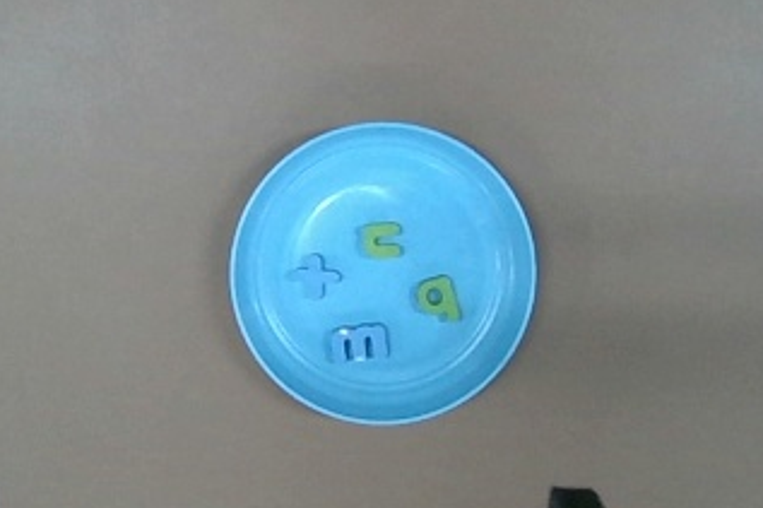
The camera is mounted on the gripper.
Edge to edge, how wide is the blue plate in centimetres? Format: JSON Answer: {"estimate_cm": 19.9}
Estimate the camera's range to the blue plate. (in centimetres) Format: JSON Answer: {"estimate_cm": 62.7}
